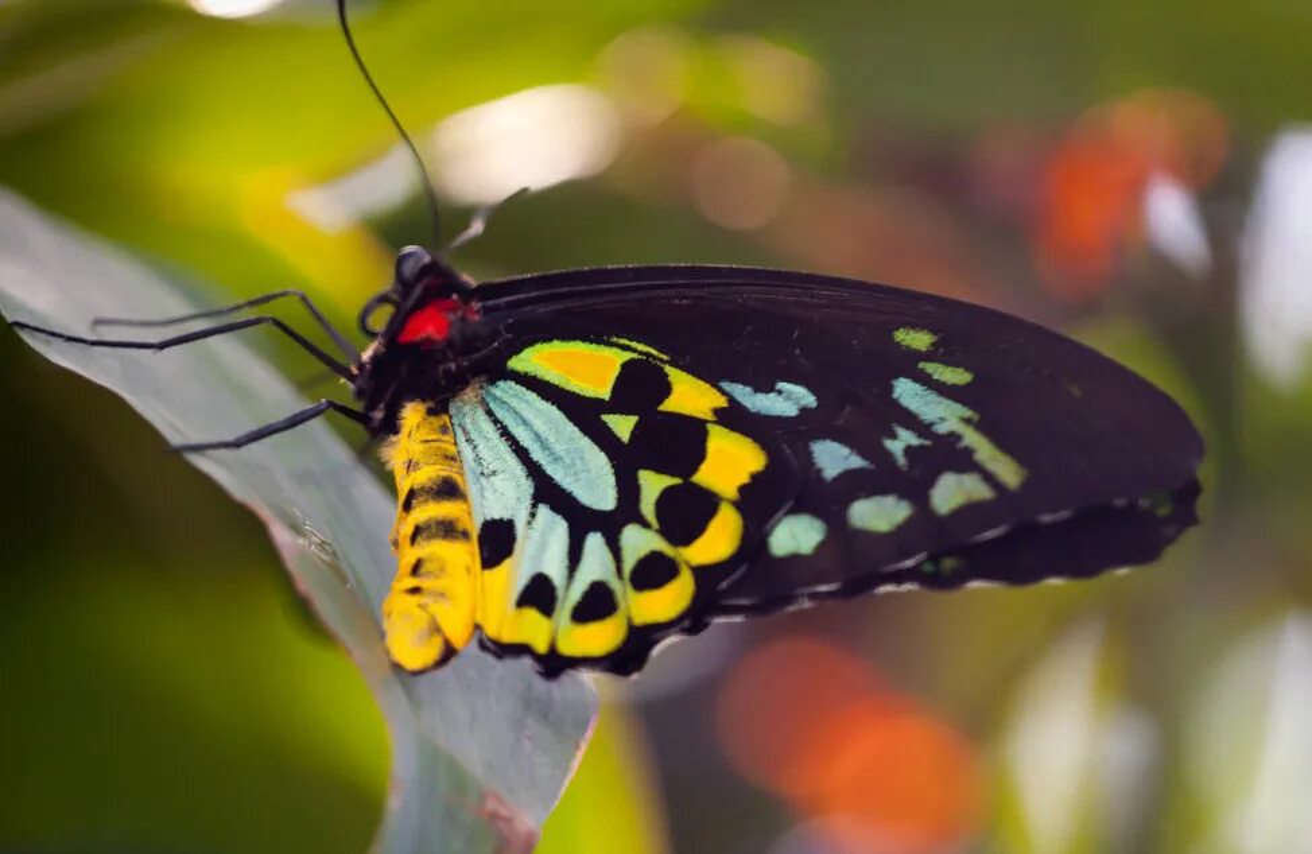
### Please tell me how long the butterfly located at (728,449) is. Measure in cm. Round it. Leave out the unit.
11

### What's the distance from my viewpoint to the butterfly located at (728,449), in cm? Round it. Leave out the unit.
19

